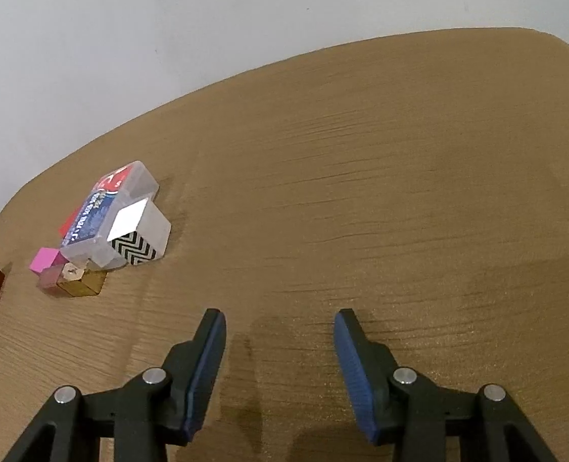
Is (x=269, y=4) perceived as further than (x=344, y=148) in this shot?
Yes

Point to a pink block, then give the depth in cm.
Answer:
(44, 261), 24.3 cm

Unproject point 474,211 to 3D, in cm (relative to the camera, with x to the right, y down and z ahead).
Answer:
(11.0, -1.1, 15.5)

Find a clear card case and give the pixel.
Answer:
[107,208]

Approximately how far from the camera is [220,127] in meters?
0.32

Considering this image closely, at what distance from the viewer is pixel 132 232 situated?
0.640ft

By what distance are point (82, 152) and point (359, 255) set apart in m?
0.55

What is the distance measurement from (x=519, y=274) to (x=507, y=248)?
0.02m

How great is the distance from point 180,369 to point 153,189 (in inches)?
8.83

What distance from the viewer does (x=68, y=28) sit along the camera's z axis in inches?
13.27

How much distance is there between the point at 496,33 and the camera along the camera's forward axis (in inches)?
11.47

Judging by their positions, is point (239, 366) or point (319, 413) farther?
point (239, 366)

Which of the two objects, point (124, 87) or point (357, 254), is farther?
point (124, 87)

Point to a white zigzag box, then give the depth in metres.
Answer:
[140,236], 0.198 metres

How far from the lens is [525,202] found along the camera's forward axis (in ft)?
0.48

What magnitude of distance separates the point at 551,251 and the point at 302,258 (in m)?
0.14

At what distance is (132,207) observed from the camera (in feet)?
0.70

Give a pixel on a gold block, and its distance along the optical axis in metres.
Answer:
[80,281], 0.207 metres

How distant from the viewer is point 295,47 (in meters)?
0.38

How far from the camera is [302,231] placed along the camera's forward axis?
187mm

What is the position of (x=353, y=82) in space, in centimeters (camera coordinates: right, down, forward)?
(7.2, -15.2, 28.9)
